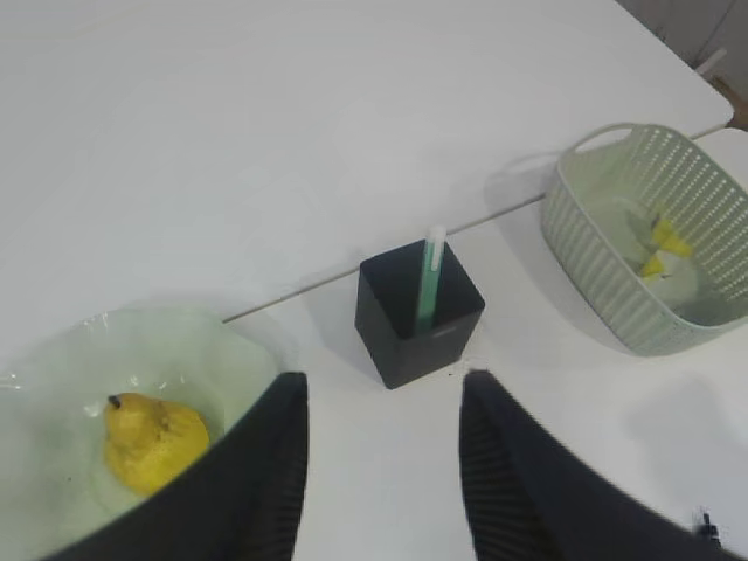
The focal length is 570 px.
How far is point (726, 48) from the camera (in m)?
1.555
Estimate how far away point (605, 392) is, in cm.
50.8
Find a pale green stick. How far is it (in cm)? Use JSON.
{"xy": [428, 278], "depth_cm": 43.9}
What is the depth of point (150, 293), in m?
0.531
